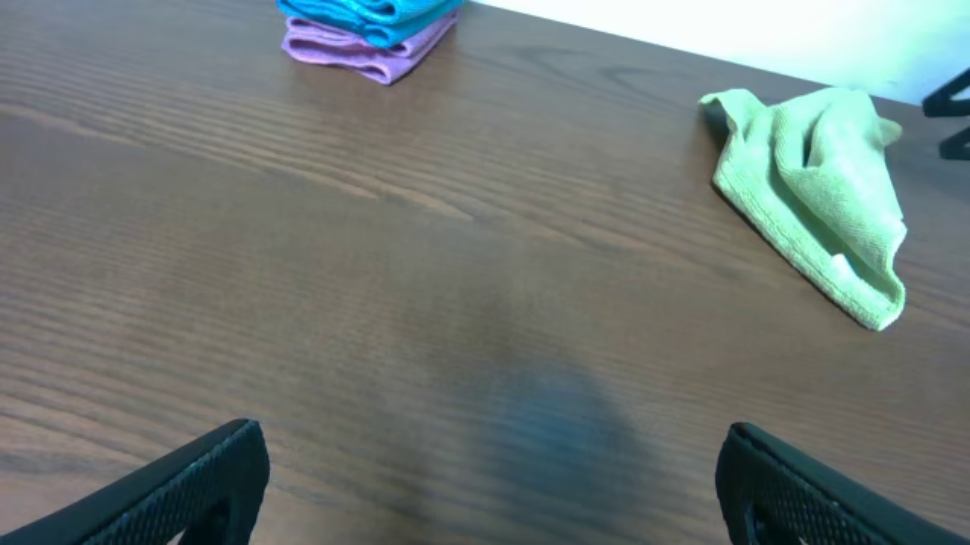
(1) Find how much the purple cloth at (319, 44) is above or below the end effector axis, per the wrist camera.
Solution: Up 2.5 inches
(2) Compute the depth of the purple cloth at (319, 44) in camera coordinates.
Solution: 16.0 inches
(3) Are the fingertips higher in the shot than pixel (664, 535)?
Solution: Yes
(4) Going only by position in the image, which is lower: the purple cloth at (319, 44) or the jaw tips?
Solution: The jaw tips
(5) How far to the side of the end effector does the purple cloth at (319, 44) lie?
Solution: Left 5.6 inches
